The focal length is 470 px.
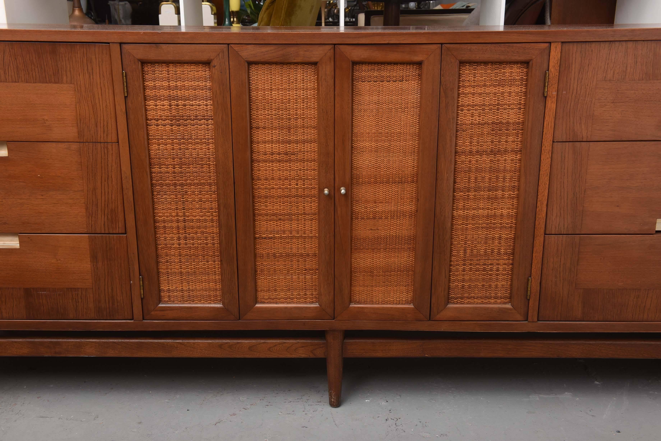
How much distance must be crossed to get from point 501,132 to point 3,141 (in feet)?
3.65

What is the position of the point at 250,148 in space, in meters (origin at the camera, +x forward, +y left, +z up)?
(1.06, 0.18, 0.16)

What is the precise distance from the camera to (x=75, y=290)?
1.12m

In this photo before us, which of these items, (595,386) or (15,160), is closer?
(15,160)

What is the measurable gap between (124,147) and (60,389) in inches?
27.5

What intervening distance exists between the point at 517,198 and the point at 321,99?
0.50 m

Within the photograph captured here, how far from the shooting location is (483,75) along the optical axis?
1020 mm

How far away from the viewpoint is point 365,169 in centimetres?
107

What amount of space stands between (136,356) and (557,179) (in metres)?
1.09

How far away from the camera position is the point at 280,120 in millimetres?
1049

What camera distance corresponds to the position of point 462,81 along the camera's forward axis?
1025mm

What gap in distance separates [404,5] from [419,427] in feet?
5.07

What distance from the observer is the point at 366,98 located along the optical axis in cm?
104

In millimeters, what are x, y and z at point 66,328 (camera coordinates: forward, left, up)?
(1136, 637, -261)

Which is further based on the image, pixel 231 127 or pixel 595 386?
pixel 595 386

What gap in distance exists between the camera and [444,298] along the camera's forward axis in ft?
3.67

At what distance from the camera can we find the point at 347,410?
3.83 ft

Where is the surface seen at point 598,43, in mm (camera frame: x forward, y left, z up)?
(994, -567, 375)

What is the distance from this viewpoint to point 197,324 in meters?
1.14

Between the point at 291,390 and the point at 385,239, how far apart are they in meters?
0.49
